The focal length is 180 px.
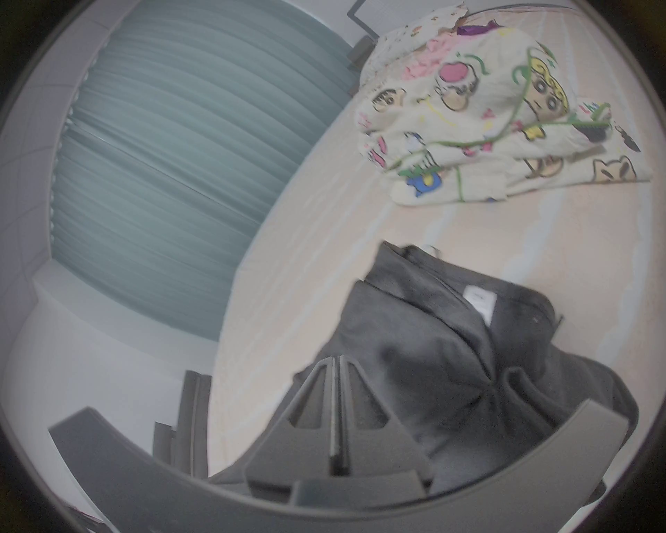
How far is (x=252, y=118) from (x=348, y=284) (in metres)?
1.484

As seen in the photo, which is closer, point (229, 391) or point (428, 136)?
point (428, 136)

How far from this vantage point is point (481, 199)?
4.42 inches

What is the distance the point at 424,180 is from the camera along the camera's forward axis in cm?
14.8

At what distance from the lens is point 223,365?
54.0 cm

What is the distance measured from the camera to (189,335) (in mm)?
1829

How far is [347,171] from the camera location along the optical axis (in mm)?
356

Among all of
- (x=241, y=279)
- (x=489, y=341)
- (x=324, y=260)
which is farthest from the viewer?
(x=241, y=279)

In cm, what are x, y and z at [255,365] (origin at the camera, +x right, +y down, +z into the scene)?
(-15.4, 19.8, 31.4)

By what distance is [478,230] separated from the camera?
0.113 meters

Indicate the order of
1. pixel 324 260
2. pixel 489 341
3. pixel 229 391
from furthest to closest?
1. pixel 229 391
2. pixel 324 260
3. pixel 489 341

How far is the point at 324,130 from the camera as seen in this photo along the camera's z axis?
3.988 feet

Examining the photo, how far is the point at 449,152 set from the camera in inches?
4.31

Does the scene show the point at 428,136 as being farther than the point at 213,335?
No

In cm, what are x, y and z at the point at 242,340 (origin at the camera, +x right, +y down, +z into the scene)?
(-24.9, 20.4, 44.3)

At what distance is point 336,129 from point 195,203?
123.5cm

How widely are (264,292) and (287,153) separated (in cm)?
122.8

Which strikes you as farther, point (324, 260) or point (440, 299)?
point (324, 260)

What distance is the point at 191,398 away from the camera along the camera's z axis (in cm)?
123.1

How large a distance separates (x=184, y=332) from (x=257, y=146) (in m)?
2.281

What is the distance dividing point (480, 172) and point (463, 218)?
1.52 inches

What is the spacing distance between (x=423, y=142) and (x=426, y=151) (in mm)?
16

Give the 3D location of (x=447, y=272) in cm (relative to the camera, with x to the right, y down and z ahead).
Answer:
(8.3, 0.4, 11.7)
